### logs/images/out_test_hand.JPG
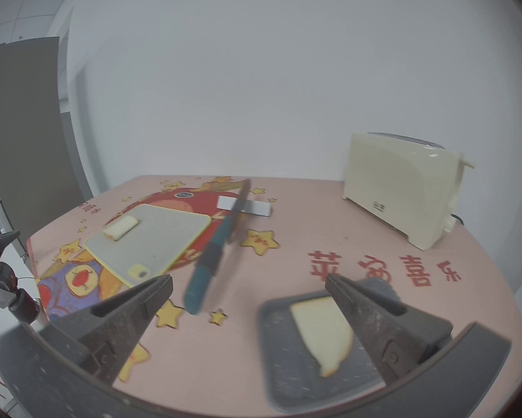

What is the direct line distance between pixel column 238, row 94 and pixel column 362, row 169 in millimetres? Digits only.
415

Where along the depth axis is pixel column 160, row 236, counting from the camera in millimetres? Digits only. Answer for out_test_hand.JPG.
276

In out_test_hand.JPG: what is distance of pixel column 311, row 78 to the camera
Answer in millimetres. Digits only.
362

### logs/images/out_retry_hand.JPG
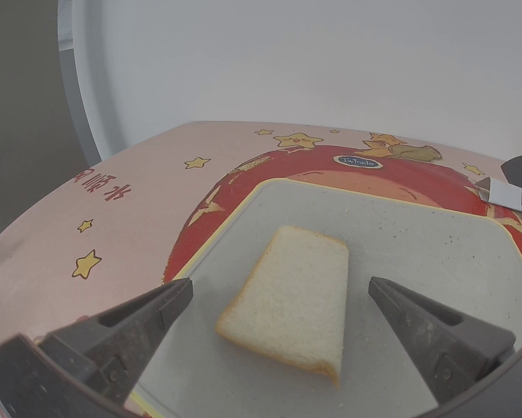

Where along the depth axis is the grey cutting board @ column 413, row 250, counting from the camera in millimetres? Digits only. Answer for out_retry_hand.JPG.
109

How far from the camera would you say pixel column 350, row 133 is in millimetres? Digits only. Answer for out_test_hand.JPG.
407

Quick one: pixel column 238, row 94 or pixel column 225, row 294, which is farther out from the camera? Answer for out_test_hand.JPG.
pixel column 238, row 94

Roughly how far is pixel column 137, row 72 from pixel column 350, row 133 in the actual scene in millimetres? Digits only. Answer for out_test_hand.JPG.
901

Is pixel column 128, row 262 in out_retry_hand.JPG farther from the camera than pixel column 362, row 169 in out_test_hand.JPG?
nope

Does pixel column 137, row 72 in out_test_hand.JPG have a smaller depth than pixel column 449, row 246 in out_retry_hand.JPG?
nope

